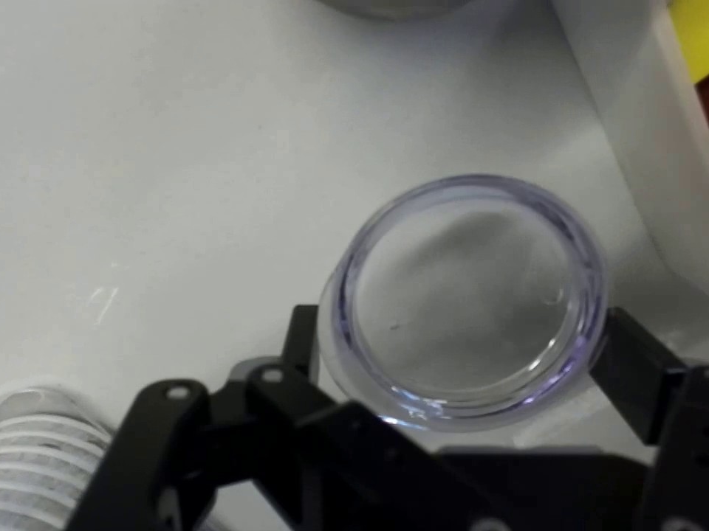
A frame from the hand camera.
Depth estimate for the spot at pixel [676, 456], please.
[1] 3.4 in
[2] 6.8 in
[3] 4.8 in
[1]
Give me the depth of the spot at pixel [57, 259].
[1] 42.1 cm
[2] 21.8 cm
[2]
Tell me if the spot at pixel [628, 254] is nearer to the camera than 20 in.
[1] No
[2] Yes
[2]
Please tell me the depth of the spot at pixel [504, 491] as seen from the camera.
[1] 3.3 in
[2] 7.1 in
[1]
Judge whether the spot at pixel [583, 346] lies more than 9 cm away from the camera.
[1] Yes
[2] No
[1]
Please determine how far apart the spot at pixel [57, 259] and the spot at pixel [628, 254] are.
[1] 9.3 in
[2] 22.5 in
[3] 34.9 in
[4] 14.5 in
[1]
